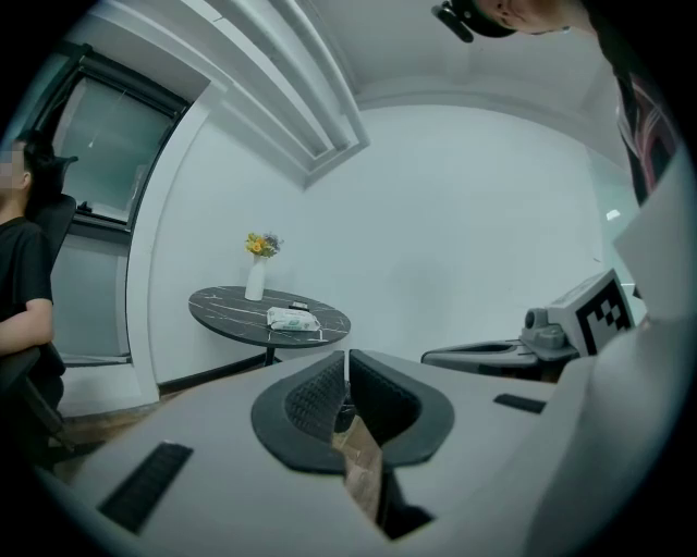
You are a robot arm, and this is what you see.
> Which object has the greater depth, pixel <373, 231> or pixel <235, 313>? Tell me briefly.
Pixel <373, 231> lies farther out.
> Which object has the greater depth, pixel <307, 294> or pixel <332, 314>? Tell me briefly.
Pixel <307, 294> lies farther out.
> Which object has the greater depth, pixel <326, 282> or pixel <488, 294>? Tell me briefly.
Pixel <326, 282> lies farther out.
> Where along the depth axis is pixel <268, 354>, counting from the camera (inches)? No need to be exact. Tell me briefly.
It's about 31 in away.
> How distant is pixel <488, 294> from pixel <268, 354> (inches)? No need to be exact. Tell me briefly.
About 49 in.
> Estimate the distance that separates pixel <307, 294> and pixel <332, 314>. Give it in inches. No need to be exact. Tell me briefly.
Straight line: 15 in.
